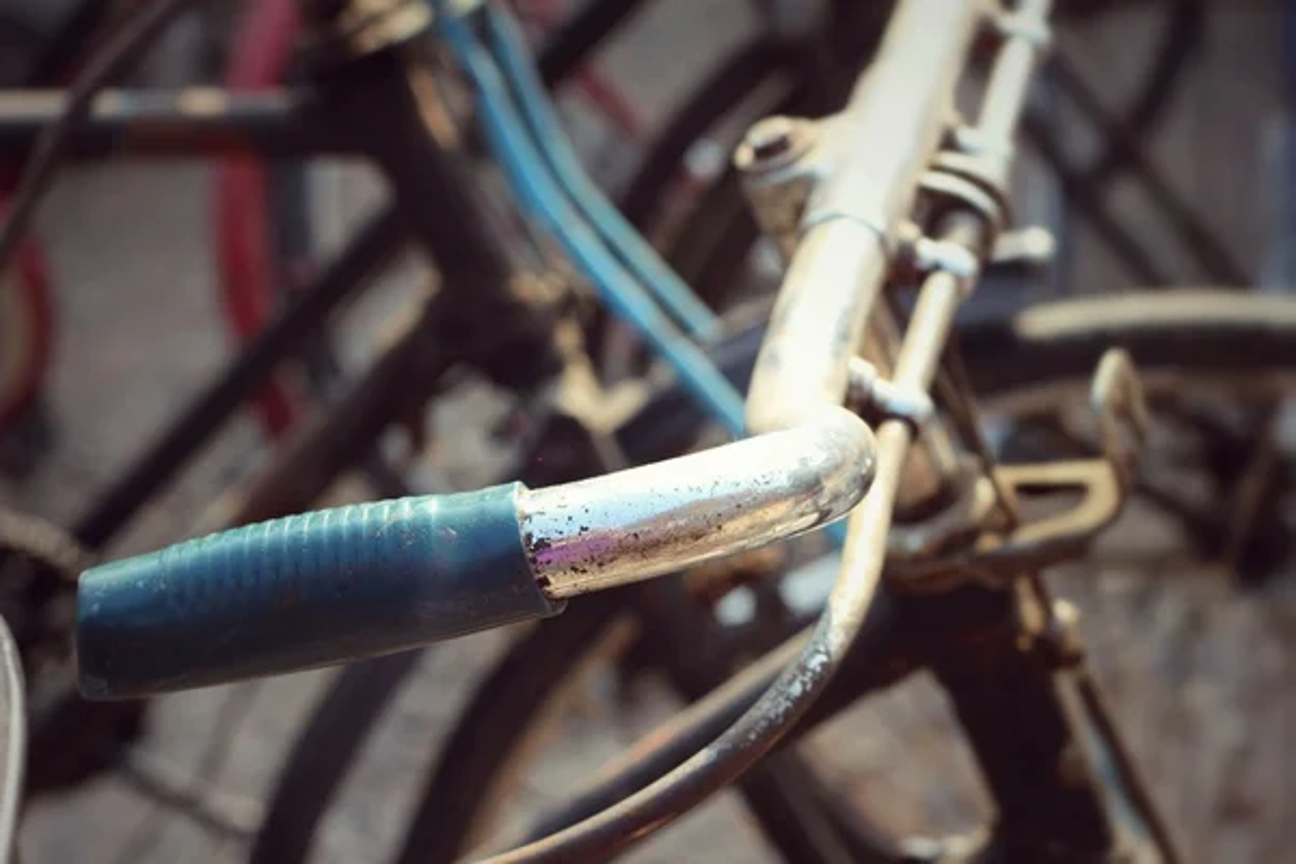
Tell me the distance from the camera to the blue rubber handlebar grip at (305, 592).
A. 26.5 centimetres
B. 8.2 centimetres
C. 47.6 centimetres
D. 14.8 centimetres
C
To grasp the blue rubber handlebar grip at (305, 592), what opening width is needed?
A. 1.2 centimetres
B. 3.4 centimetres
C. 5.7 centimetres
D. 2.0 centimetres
B
